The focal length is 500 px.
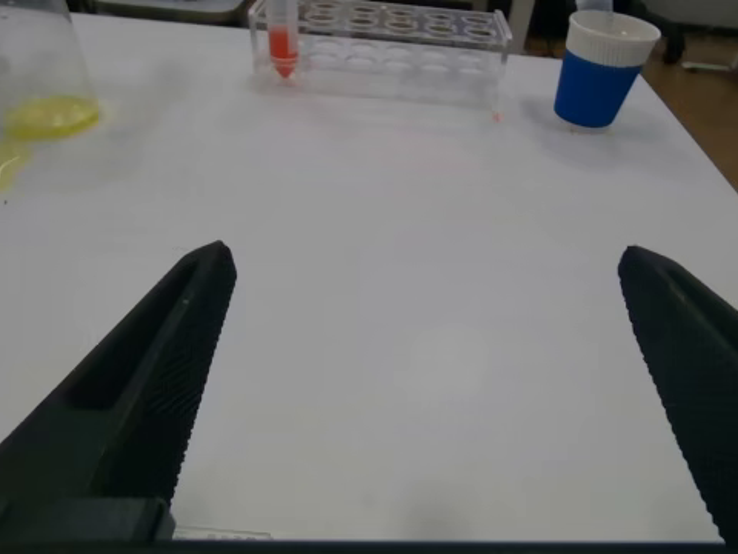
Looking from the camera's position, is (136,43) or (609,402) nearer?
(609,402)

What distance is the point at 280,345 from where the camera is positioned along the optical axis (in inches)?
11.03

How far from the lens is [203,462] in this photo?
0.231 meters

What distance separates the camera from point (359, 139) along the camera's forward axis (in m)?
0.447

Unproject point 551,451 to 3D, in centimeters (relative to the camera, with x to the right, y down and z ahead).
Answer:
(9.1, 8.6, 24.2)

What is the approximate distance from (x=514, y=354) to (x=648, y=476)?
88 millimetres

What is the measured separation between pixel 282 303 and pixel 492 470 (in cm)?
15.1

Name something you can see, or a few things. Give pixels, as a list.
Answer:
- beaker [9,62]

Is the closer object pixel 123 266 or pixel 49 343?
pixel 49 343

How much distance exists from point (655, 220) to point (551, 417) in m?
0.216

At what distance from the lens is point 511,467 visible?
23.6 centimetres

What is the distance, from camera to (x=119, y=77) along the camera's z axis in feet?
1.664

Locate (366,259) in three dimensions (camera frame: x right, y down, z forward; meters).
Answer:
(-0.001, -0.012, 0.335)

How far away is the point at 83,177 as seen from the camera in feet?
1.259

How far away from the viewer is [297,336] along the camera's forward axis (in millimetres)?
286

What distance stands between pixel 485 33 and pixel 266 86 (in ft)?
0.734

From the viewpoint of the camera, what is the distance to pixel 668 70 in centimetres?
263.7

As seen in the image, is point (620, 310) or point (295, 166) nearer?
point (620, 310)
